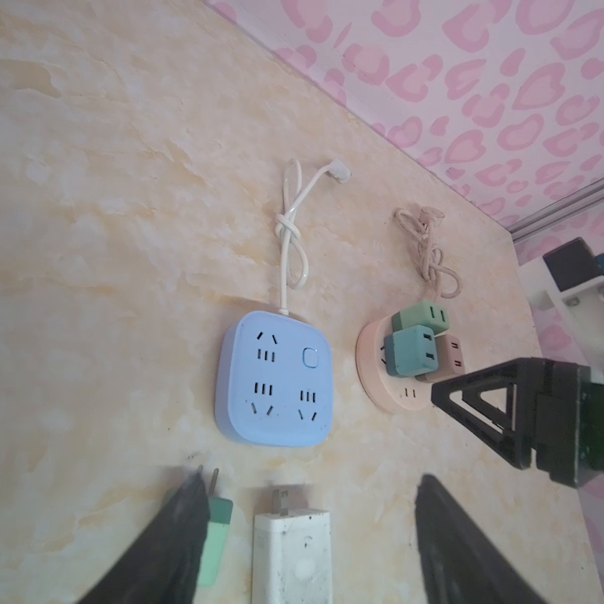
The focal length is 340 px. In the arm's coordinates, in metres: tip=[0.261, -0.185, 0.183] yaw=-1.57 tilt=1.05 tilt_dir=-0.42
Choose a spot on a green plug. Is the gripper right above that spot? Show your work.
Green plug: at (219, 506)
Going straight down, the gripper lands at: (148, 485)
Offset right in the image ≈ 0.040 m
Offset up in the image ≈ -0.012 m
Image right, in the arm's axes = (cos(yaw), sin(yaw)) = (cos(-1.57), sin(-1.57)) = (0.001, -1.000)
Image up, in the arm's axes = (-sin(yaw), cos(yaw)) = (1.000, 0.001)
Move = offset right × image right + offset up × image up = 0.040 × (0.001, -1.000) + (-0.012) × (1.000, 0.001) = (-0.012, -0.040) m
Goal = tip + move = (0.261, -0.185) + (-0.012, -0.040) = (0.249, -0.225) m
Distance to move = √((-0.012)² + (-0.040)²) = 0.042 m
Lined up (within 0.02 m)? 0.042 ≥ 0.02, so no
